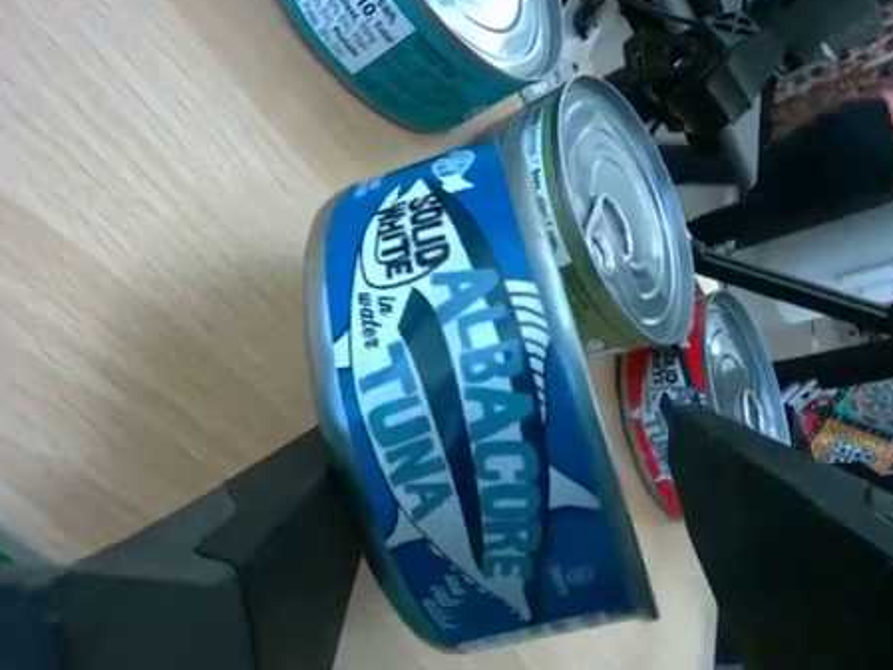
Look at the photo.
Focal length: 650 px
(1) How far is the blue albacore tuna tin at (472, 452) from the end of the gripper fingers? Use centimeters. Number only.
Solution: 3.6
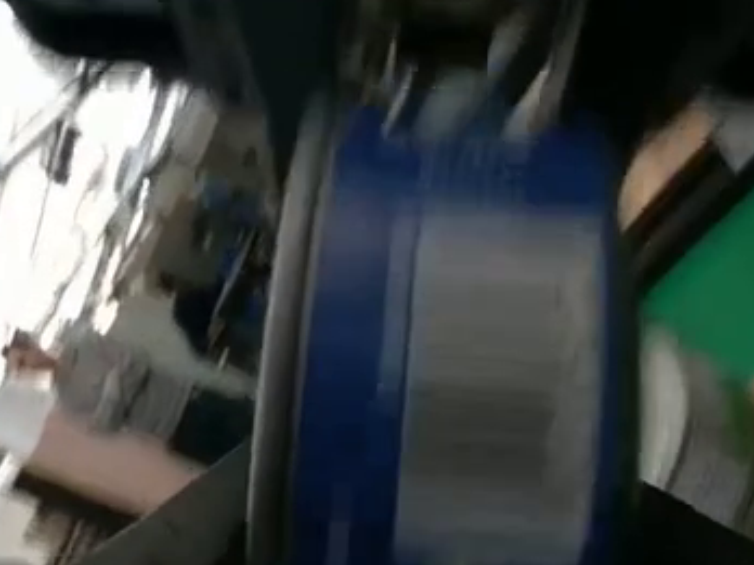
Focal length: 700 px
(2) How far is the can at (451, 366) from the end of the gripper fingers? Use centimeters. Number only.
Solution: 4.5
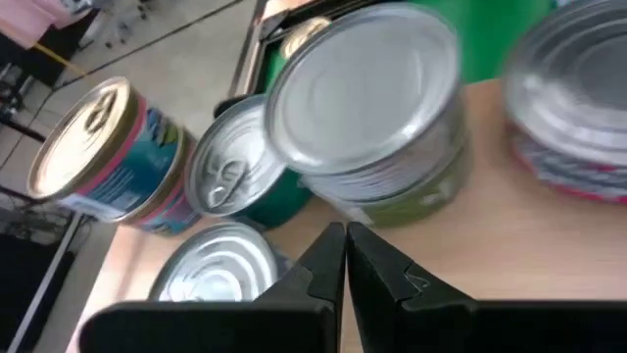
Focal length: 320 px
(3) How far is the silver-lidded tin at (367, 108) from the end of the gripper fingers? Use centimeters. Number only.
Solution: 4.7
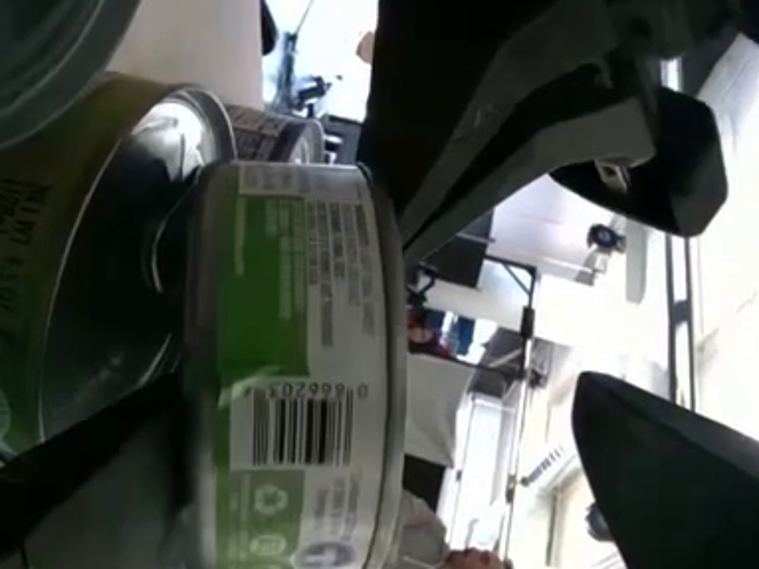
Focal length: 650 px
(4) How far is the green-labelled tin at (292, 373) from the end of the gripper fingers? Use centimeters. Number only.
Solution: 2.5
